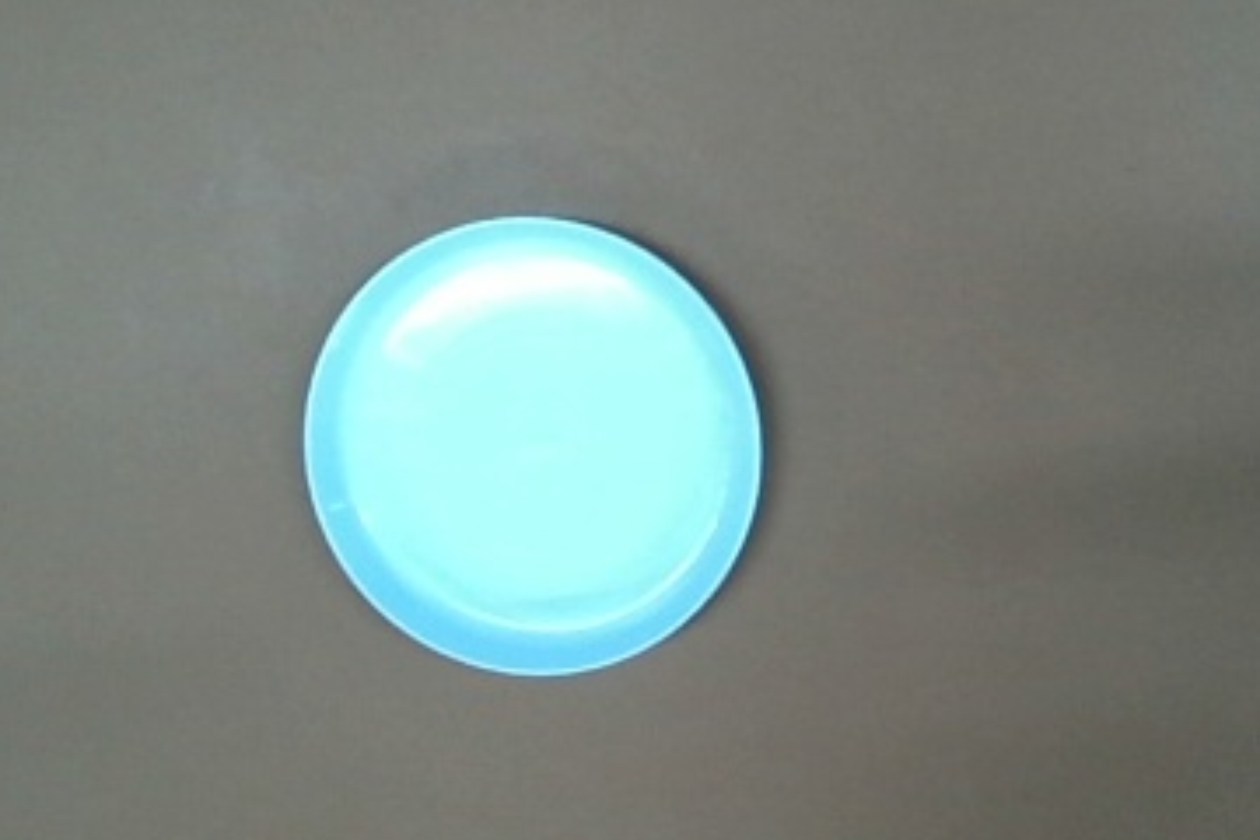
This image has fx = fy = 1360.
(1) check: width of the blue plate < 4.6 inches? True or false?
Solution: False.
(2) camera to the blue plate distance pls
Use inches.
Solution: About 22.0 inches.
